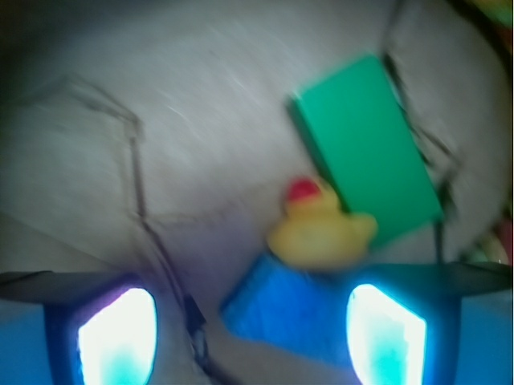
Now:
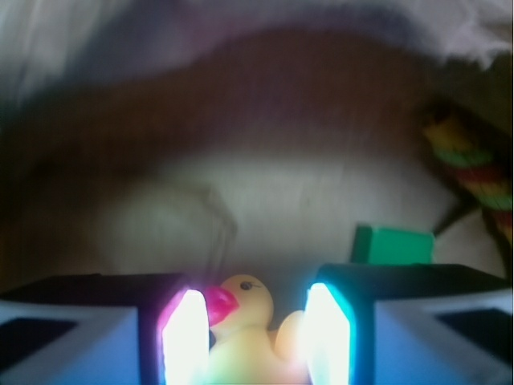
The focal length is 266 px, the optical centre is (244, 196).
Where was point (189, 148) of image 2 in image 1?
[27, 52]
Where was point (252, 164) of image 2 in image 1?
[110, 34]
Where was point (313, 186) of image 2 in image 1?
[201, 29]
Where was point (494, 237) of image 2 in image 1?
[466, 14]
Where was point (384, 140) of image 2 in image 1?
out of view
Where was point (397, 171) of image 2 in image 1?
out of view
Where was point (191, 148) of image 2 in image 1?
[29, 51]
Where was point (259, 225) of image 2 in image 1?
[153, 109]
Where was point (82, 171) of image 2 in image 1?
out of view
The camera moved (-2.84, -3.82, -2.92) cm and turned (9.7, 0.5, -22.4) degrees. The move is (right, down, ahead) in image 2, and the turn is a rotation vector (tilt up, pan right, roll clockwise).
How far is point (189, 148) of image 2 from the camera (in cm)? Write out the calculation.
In image 1: (27, 52)
Lens distortion: too large to triangulate
Estimated depth ≈ 12.0 cm
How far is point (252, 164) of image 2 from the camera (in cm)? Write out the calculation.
In image 1: (110, 34)
Lens distortion: too large to triangulate
Estimated depth ≈ 12.3 cm
